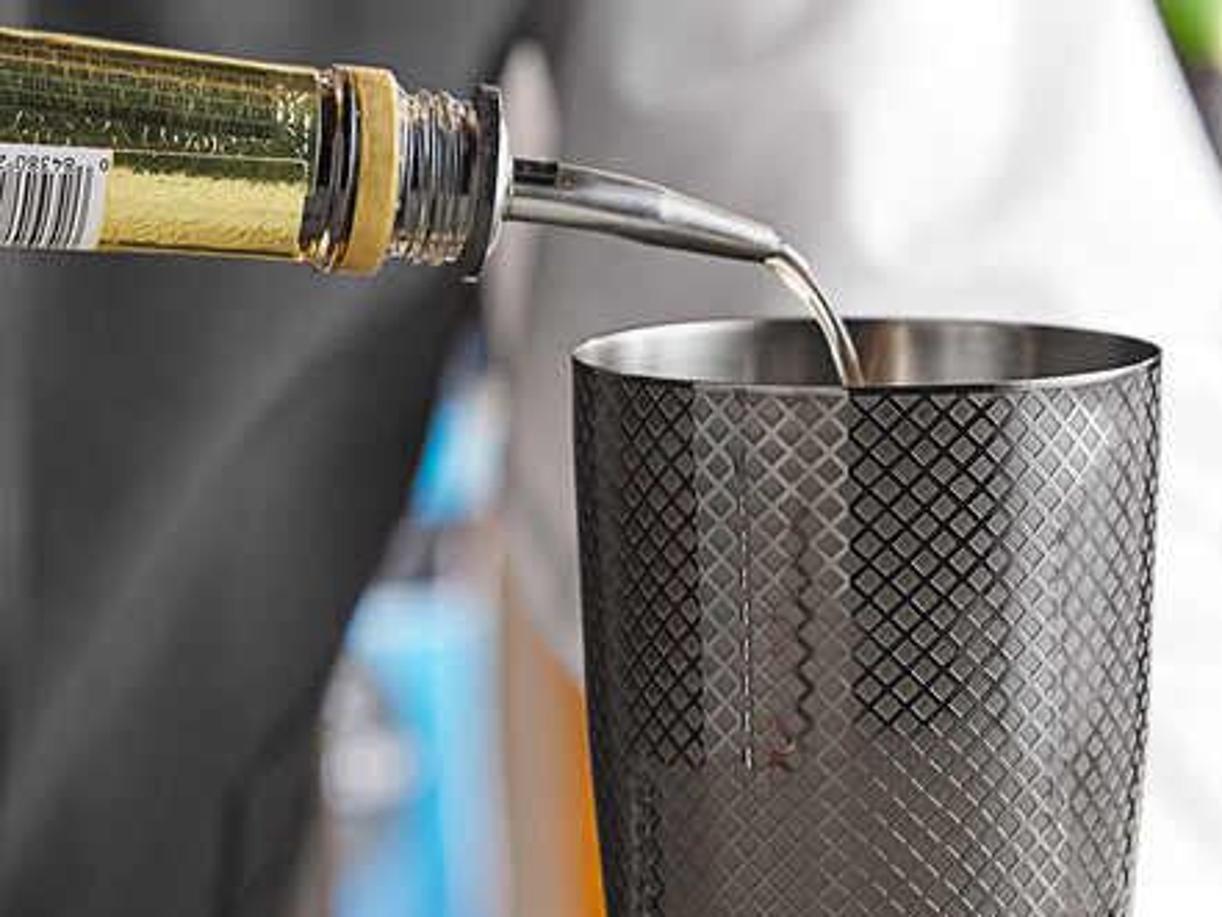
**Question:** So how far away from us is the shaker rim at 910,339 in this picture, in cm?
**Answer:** Around 75.8 centimetres.

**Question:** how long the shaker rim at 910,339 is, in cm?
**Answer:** Around 9.4 centimetres.

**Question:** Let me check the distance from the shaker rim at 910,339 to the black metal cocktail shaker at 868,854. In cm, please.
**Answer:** Around 9.3 centimetres.

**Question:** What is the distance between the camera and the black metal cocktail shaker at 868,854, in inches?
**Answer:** Around 28.2 inches.

